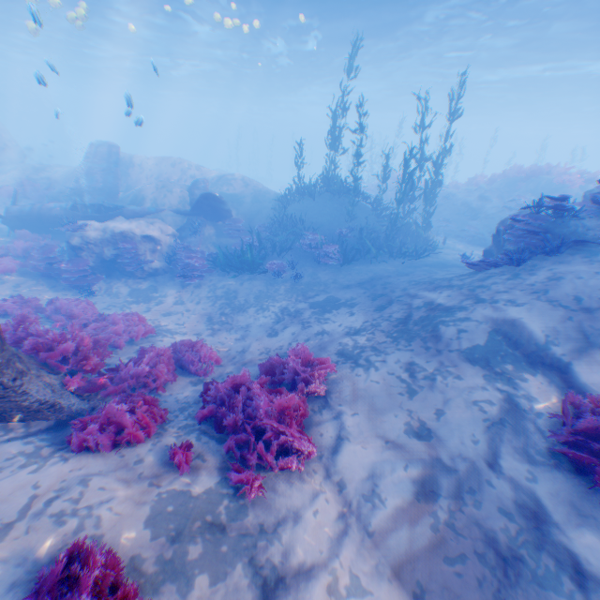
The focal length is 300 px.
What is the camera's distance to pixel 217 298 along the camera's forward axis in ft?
39.2

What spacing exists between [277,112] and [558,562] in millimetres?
73189

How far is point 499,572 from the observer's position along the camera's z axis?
3.10 metres

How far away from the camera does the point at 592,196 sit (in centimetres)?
782

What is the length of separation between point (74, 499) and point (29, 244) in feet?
46.3

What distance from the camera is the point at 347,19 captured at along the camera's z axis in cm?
2047

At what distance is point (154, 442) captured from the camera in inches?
166

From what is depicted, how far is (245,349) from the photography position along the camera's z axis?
27.7 ft

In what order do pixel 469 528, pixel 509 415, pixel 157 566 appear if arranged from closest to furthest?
pixel 157 566
pixel 469 528
pixel 509 415

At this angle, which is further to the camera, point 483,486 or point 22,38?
point 22,38

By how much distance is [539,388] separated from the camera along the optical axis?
4.72 metres

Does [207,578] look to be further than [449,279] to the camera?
No

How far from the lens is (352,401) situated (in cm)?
545

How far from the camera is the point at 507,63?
26062 mm

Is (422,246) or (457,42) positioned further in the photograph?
(457,42)

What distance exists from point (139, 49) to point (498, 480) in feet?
139

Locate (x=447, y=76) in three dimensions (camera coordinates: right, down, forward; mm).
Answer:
(15196, -23012, 30875)

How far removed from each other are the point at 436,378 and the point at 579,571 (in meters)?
2.72

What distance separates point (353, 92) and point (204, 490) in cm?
4874

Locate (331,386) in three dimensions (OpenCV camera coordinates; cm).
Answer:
(62, 172, 596)

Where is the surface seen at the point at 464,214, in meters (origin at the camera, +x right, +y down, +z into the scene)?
(10.59, -5.52, 19.31)

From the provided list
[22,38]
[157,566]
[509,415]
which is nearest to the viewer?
[157,566]

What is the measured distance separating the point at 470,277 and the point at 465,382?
13.8ft
